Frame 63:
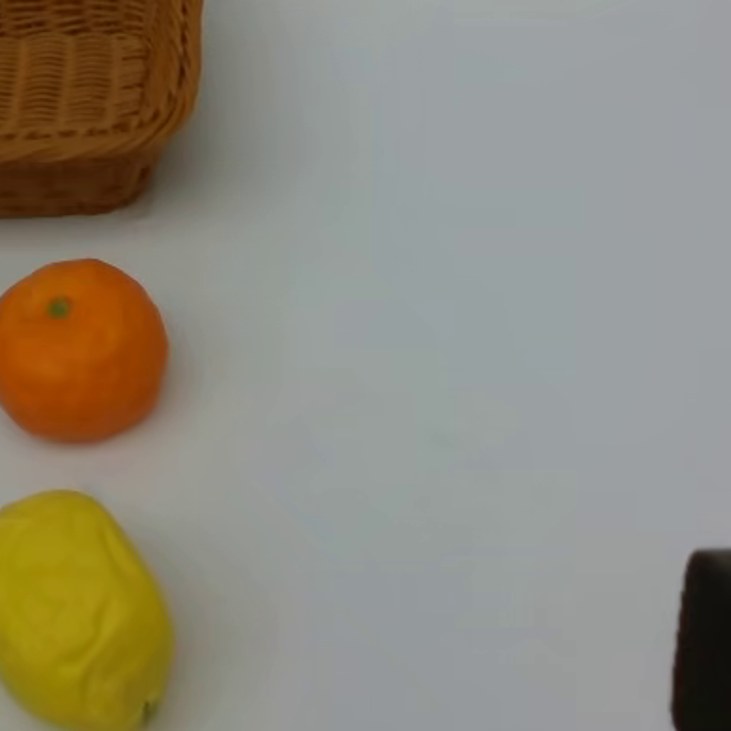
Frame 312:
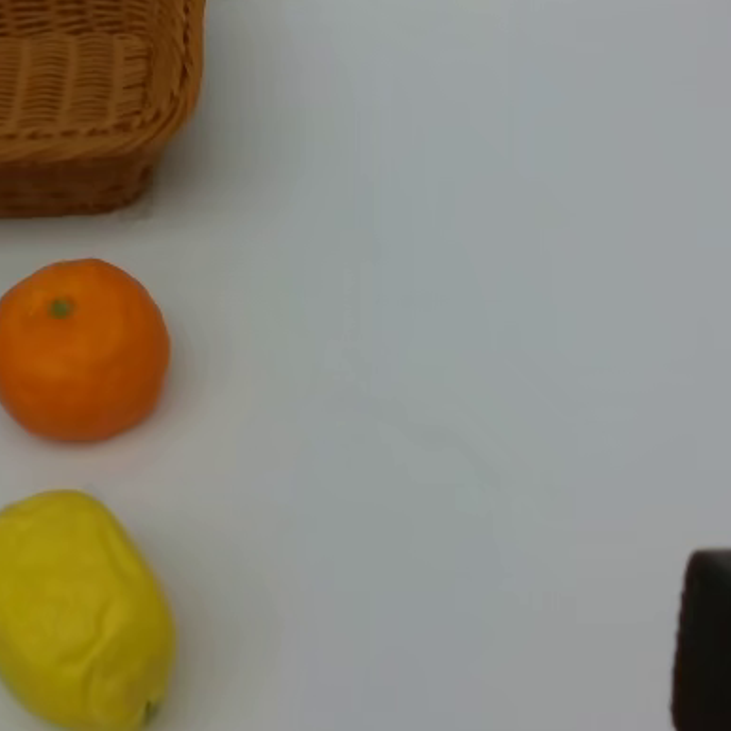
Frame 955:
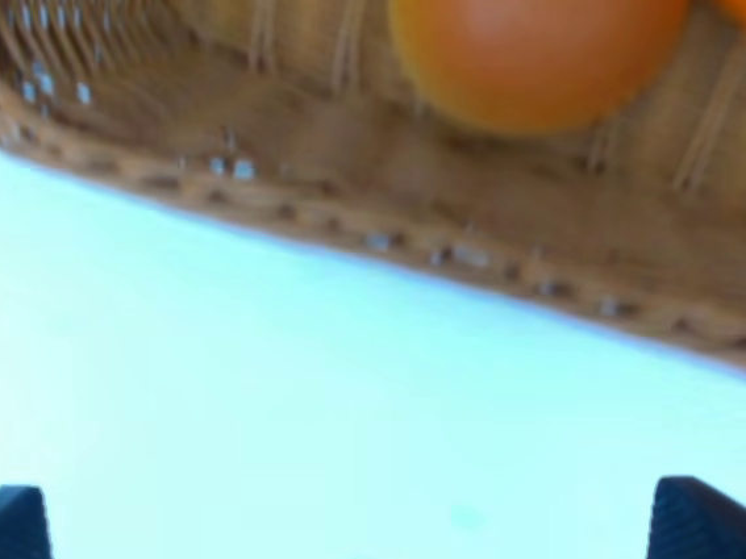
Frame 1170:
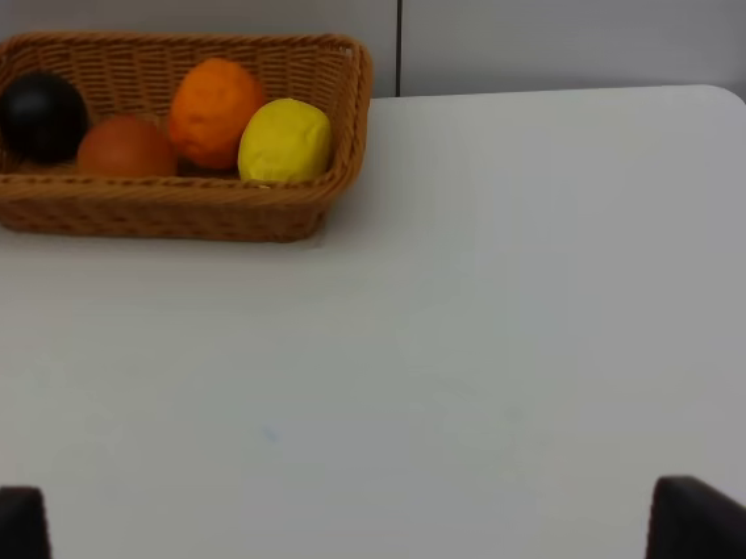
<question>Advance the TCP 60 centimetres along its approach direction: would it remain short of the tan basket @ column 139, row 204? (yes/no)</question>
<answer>No.</answer>
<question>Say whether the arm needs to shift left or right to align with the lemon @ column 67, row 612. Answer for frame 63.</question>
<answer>Left.</answer>
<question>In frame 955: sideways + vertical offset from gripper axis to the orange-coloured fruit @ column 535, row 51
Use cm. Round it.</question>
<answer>5 centimetres to the right; 6 centimetres up.</answer>
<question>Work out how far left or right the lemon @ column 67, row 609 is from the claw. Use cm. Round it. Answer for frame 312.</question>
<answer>5 centimetres to the left.</answer>
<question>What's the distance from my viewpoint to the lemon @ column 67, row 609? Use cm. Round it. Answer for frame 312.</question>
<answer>35 centimetres.</answer>
